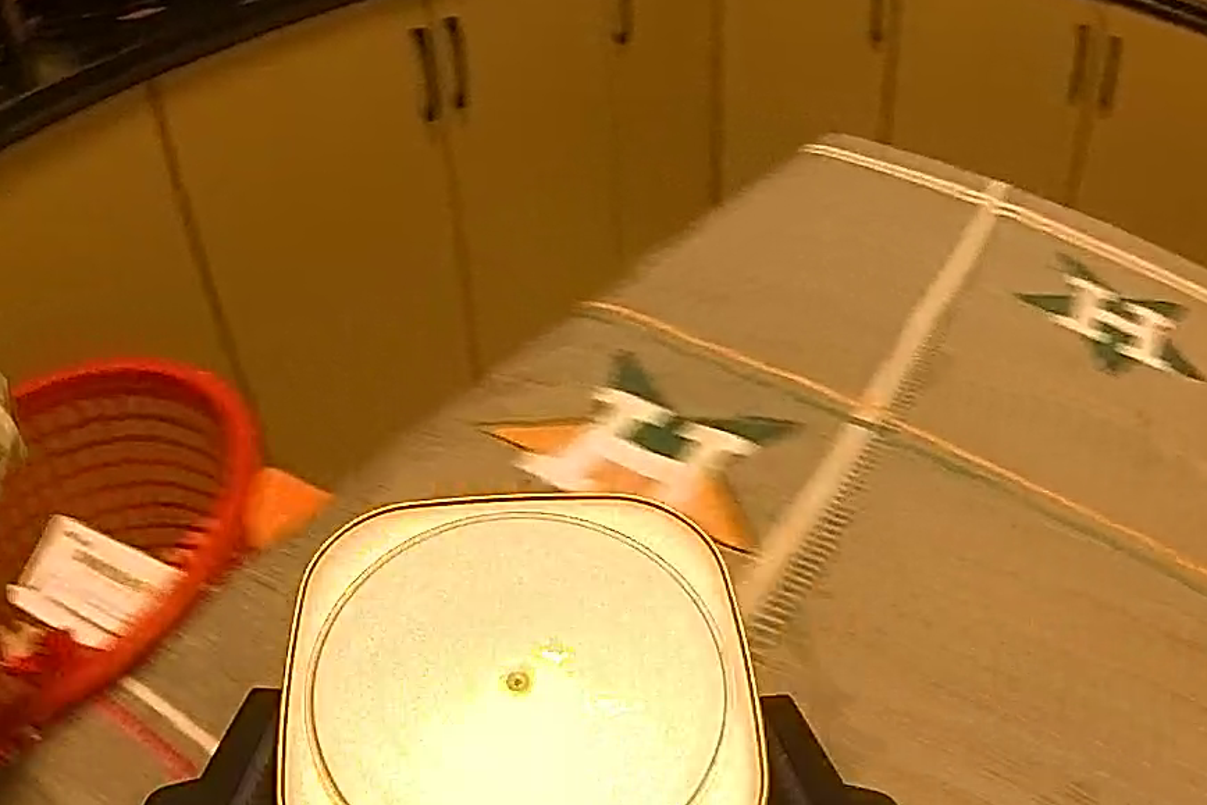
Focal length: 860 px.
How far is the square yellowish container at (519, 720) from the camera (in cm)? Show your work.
Real size ≈ 6.0 cm
Opposite edges: (281, 736), (760, 710)
Apparent size = √((760 - 281)² + (736 - 710)²) = 480 px
Distance from the camera = focal length × real size / apparent size = 860 × 6.0 / 480 = 10.8 cm
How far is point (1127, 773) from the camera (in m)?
0.19
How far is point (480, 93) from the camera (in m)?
1.06
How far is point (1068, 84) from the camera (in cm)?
105.6
